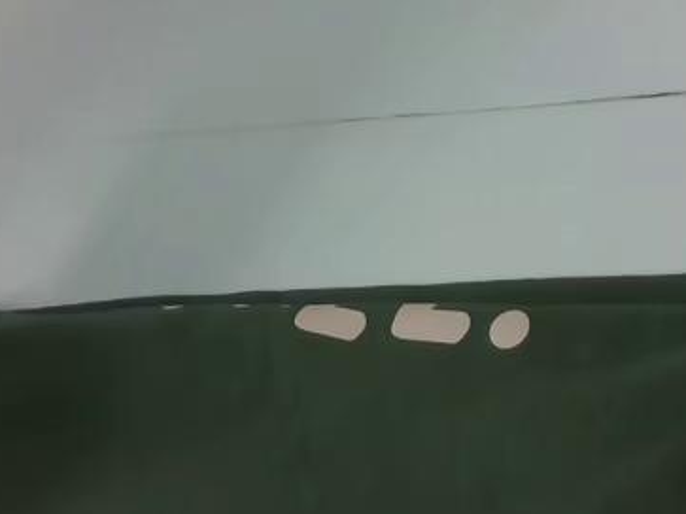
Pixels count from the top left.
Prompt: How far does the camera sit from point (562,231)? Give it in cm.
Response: 39.9 cm

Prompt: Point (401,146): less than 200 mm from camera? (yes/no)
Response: no

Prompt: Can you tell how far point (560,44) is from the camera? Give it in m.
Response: 0.466 m

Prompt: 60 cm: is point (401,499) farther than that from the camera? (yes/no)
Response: no

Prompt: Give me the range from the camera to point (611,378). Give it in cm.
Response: 31.6 cm

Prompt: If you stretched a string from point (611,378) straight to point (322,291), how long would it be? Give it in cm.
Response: 14.2 cm

